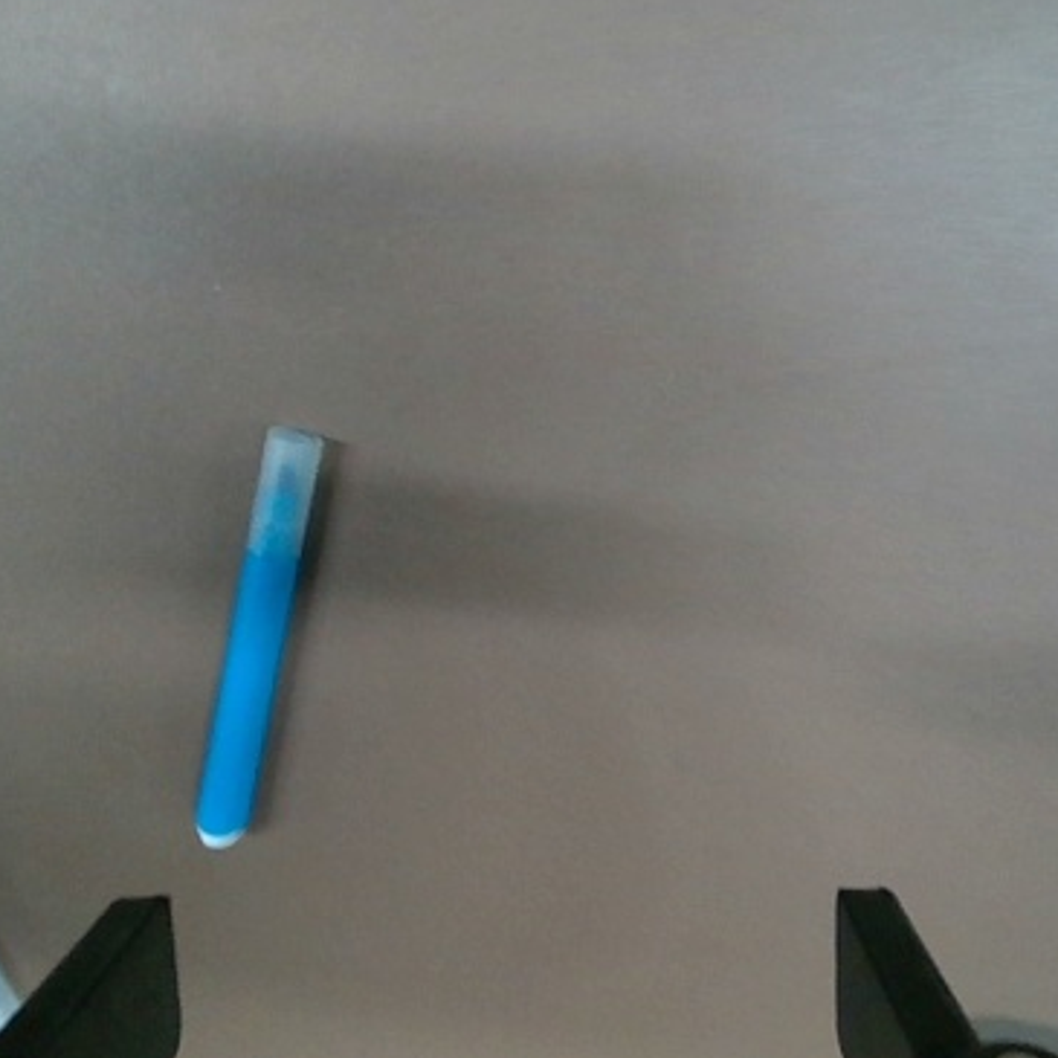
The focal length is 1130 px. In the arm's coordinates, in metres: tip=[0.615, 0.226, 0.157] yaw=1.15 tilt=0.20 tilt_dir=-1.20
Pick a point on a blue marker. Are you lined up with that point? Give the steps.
Blue marker: at (294, 453)
Going straight down, the gripper lands at: (617, 573)
Gap right in the picture ≈ -0.089 m
Gap up in the picture ≈ 0.033 m
Picture right, in the arm's axes = (cos(yaw), sin(yaw)) = (cos(1.15), sin(1.15)) = (0.408, 0.913)
Picture up, in the arm's axes = (-sin(yaw), cos(yaw)) = (-0.913, 0.408)
Move = gap right · picture right + gap up · picture up = -0.089 · (0.408, 0.913) + 0.033 · (-0.913, 0.408) = (-0.066, -0.068) m
Target = tip + move = (0.615, 0.226) + (-0.066, -0.068) = (0.549, 0.158) m
Distance to move = √((-0.066)² + (-0.068)²) = 0.095 m
Lined up (within 0.02 m)? 0.095 ≥ 0.02, so no
